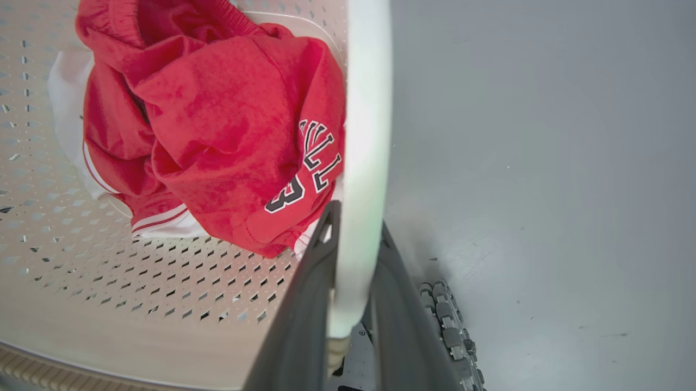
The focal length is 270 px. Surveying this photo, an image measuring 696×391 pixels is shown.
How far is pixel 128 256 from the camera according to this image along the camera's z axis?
232mm

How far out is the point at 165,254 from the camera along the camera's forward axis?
23.7cm

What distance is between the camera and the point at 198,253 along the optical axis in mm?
239

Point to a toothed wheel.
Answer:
(451, 330)

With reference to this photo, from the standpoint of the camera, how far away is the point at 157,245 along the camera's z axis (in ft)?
0.80
